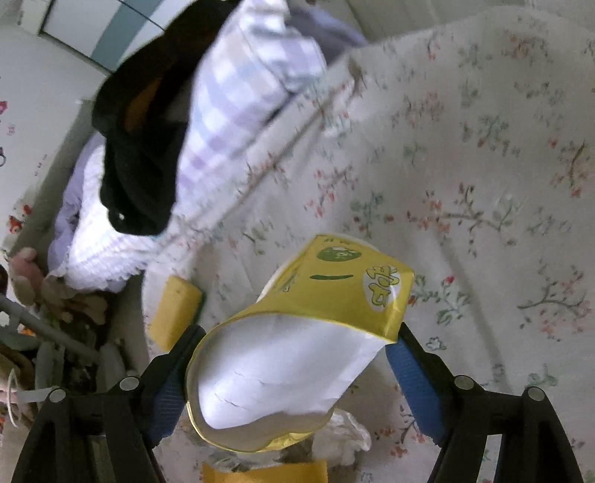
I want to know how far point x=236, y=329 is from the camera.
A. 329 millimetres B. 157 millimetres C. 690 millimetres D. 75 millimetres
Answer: D.
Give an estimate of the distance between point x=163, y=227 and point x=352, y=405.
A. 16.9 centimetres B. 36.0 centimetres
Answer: B.
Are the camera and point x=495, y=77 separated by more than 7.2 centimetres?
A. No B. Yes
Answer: B.
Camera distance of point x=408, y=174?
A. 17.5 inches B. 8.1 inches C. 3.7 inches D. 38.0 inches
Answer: B.
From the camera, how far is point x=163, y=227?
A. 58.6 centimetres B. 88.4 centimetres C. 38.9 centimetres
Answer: C.
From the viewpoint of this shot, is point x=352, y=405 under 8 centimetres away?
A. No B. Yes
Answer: A.
